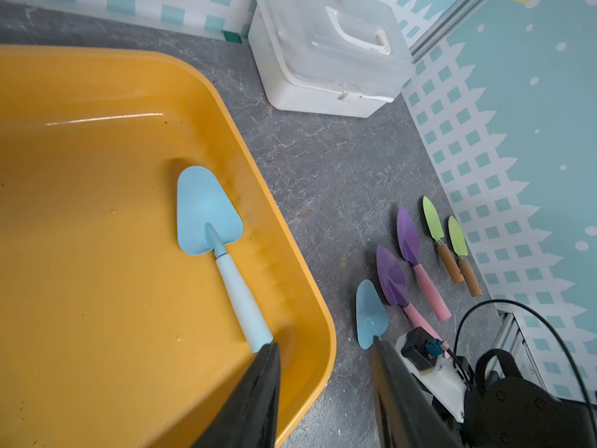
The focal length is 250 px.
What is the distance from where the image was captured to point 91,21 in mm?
306

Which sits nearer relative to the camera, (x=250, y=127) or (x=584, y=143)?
(x=250, y=127)

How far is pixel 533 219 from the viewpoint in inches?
21.93

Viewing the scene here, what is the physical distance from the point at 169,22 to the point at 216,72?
0.099 meters

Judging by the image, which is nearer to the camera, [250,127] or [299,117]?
[250,127]

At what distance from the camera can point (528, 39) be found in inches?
19.27

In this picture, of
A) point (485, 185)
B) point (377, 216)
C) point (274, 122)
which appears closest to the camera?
point (274, 122)

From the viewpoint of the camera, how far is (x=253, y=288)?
0.310 meters

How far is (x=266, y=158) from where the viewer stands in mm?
377

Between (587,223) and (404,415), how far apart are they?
738 millimetres

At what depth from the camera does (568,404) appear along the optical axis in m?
0.177

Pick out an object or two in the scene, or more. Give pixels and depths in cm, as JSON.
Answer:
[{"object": "purple shovels", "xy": [407, 236], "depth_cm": 49.1}]

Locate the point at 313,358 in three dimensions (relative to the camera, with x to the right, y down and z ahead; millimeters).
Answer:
(18, 136, 275)

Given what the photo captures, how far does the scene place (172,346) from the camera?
256 mm

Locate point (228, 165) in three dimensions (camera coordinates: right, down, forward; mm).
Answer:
(-80, -64, 300)

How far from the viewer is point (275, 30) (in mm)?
346

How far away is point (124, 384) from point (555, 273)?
831 millimetres

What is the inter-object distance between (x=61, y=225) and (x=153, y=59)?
0.539ft
